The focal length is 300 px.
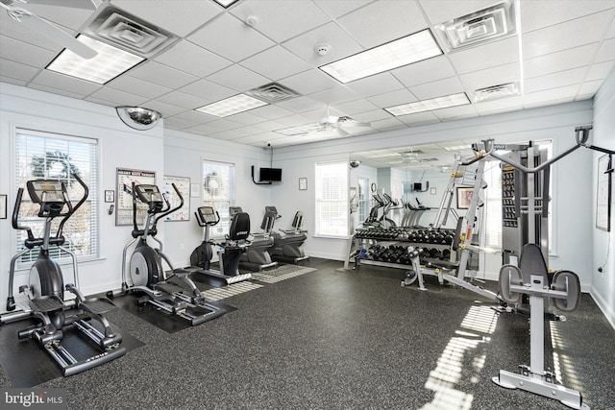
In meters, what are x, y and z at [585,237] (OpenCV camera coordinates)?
(3.92, 0.46, 4.21)

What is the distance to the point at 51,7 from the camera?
222cm

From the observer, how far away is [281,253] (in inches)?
272

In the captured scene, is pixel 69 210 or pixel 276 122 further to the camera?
pixel 276 122

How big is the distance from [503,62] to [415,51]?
98 cm

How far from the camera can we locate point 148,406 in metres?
1.90

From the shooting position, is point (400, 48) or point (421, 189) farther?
point (421, 189)

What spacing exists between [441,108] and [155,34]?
12.8 feet

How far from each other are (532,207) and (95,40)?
13.7ft

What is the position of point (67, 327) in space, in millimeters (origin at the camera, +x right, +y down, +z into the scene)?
(-2496, 1280, 3113)

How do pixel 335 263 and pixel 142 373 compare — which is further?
pixel 335 263

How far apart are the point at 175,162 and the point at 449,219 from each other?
515 cm

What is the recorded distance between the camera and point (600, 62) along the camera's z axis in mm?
3057

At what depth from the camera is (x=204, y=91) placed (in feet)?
12.7

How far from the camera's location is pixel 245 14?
2.32 meters

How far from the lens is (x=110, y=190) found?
446 centimetres

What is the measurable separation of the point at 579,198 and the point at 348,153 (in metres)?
3.93

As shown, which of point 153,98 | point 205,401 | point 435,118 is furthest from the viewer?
point 435,118

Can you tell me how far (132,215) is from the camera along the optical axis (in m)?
4.74

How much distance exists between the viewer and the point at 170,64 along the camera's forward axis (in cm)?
313

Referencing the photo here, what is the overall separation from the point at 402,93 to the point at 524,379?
3.27 m

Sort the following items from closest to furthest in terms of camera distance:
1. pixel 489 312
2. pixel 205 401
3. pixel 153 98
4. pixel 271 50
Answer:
pixel 205 401 < pixel 271 50 < pixel 489 312 < pixel 153 98

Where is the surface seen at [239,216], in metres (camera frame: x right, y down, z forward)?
(-1.11, 0.19, 4.88)
